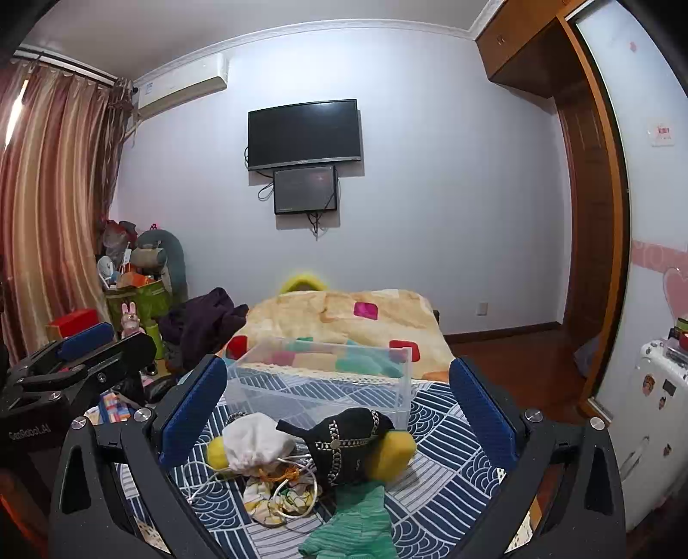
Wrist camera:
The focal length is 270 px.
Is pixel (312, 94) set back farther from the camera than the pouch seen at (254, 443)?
yes
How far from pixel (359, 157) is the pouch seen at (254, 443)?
158.0 cm
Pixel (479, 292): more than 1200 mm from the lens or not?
yes
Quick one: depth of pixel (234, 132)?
152.2 cm
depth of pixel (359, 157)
148.0 cm
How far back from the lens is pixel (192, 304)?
95.2 cm
